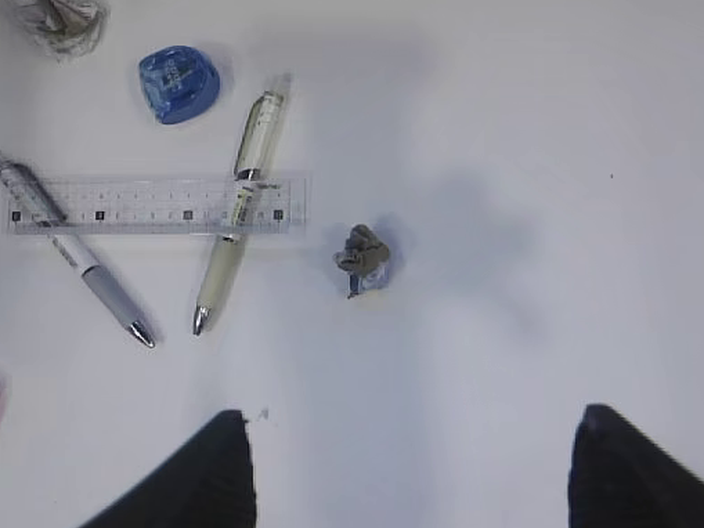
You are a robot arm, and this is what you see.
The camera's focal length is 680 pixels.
For alignment with the blue sharpener, what lateral step should the arm take?
A: 0.12 metres right
B: 0.12 metres left
B
For alignment with the ruler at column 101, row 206, what lateral step should the arm take?
A: 0.17 metres right
B: 0.17 metres left
B
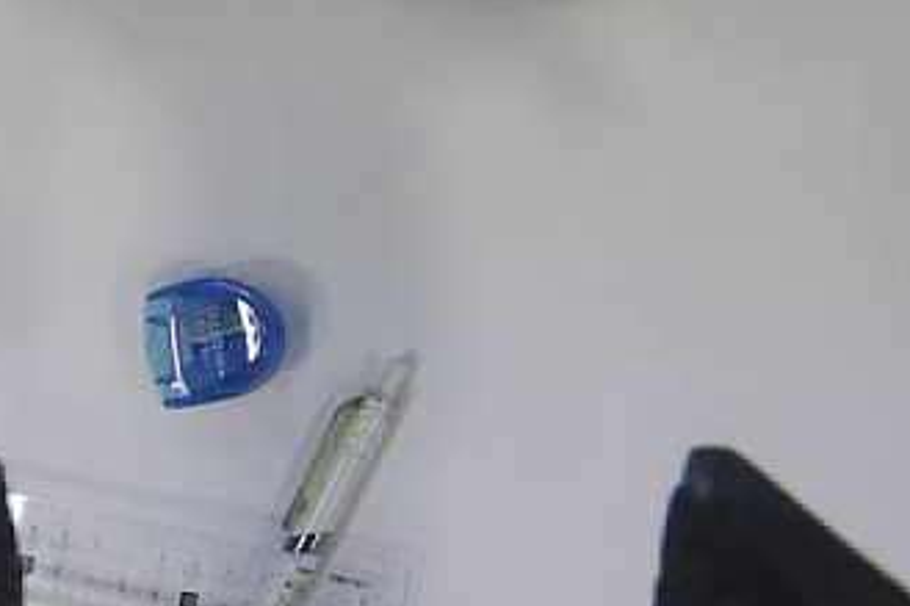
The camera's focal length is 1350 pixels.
For alignment with the ruler, what lateral step should the arm take?
A: 0.06 metres right
B: 0.06 metres left
B
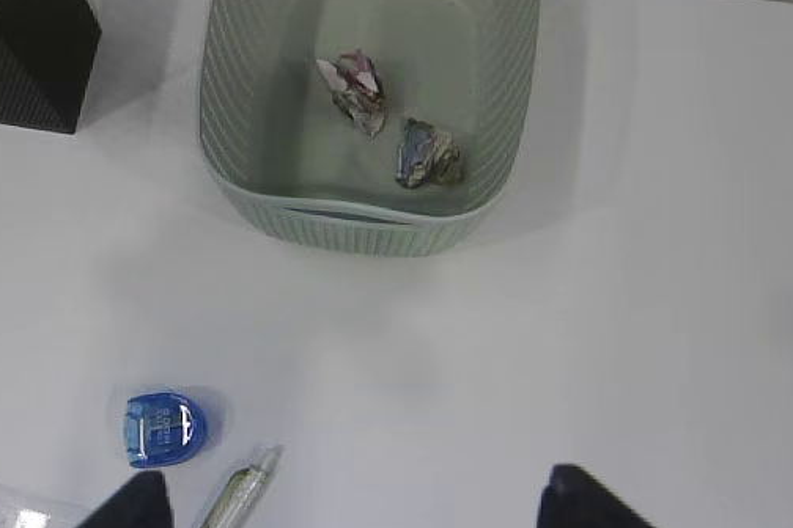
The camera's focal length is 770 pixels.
For alignment with the basket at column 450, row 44, what lateral step should the arm take?
A: 0.07 metres left
B: 0.07 metres right
B
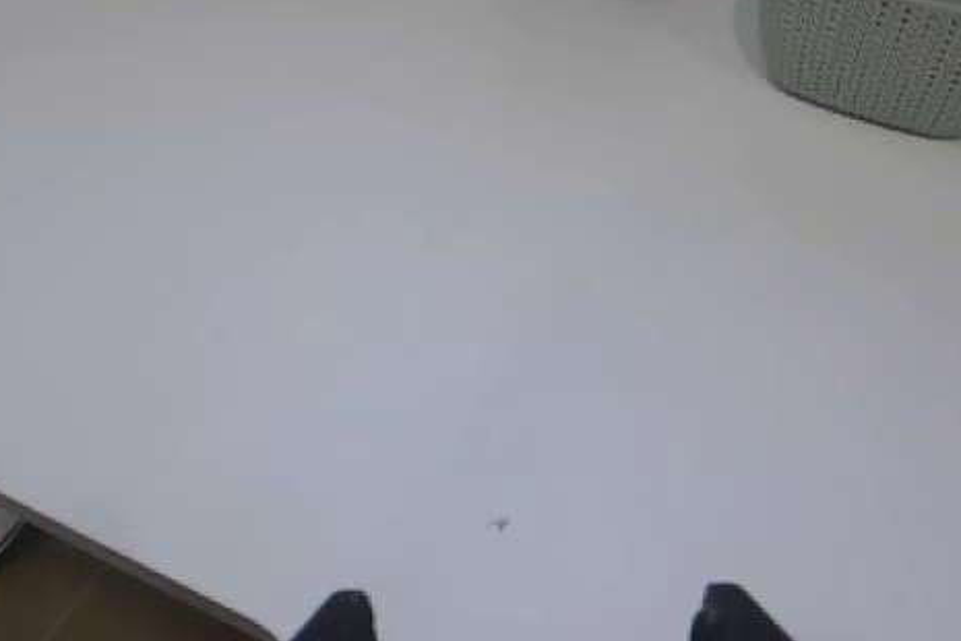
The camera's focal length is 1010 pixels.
For alignment with the basket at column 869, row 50, what lateral step should the arm take?
A: 0.17 metres right
B: 0.17 metres left
A
